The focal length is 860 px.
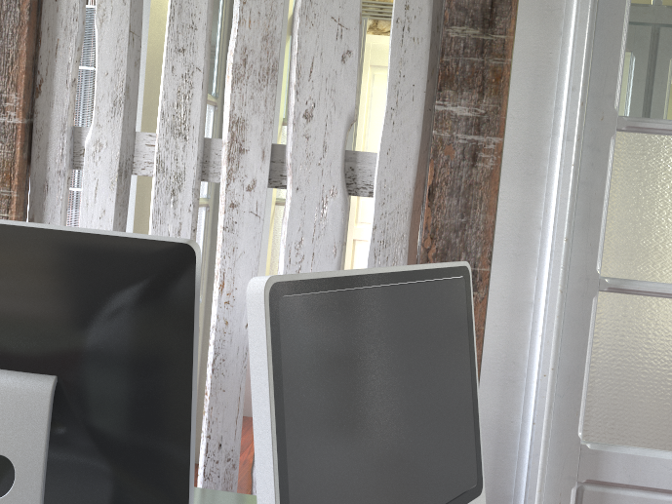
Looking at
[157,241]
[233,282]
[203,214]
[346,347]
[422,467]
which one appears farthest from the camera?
[203,214]

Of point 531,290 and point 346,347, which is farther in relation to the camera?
point 531,290

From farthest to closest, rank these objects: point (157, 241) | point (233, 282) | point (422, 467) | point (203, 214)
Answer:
point (203, 214), point (233, 282), point (157, 241), point (422, 467)

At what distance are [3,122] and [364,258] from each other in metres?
3.63

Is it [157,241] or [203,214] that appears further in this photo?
[203,214]

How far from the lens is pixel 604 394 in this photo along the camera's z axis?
2.23 meters

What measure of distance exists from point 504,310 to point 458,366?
105 cm

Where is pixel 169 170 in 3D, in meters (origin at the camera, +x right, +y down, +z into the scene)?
(-0.45, -0.22, 2.34)

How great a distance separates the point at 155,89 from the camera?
270 cm

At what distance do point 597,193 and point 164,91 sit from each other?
1.17 metres

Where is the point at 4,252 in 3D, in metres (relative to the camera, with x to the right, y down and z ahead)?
(-0.45, 0.00, 1.18)

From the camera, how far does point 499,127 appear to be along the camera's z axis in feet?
7.10

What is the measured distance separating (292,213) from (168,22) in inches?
24.1

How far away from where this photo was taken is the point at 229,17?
3711 mm

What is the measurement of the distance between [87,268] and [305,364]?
0.43m

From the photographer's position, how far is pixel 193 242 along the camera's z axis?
1163 mm

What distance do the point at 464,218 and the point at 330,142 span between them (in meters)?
0.41

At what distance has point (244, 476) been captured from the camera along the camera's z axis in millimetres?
3769

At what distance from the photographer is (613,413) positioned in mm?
2233

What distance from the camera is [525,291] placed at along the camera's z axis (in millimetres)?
2182

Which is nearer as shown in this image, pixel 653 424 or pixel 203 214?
pixel 653 424

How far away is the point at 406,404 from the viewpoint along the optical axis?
105 cm

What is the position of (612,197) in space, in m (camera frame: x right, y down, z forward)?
(0.71, -0.14, 2.20)
